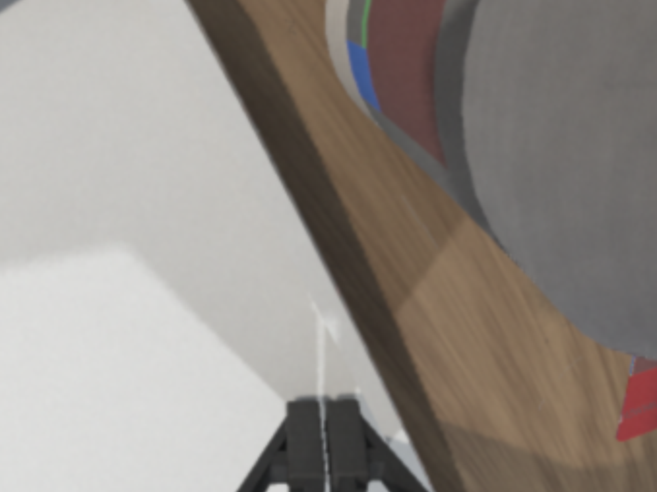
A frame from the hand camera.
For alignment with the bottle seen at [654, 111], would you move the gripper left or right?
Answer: right
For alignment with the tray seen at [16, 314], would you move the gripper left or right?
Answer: left
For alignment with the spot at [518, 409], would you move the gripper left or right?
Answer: right
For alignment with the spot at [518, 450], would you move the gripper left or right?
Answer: right
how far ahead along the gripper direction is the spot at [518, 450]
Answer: 10 mm
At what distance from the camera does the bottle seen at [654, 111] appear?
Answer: 29 mm
